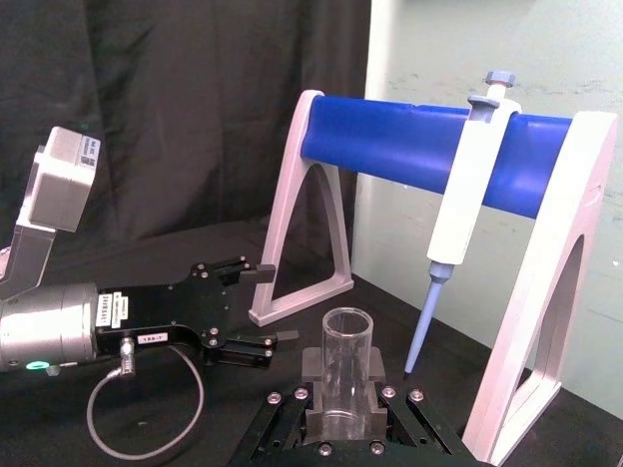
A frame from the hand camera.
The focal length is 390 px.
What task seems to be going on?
You seem to be handling a clear glass tube as part of a lab task.

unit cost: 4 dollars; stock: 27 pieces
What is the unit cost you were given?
4 dollars

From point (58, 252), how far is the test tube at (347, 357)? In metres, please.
0.682 metres.

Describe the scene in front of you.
A clear glass tube is held in your gripper at the bottom of the view, above a dark surface. Behind it, a pipette hangs from a stand with a blue crossbar and pale legs, and another robot arm with a black gripper reaches in from the left. A black curtain and a pale wall form the background.

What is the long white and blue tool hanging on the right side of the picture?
A pipette

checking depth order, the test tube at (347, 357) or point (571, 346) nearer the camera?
The test tube at (347, 357).

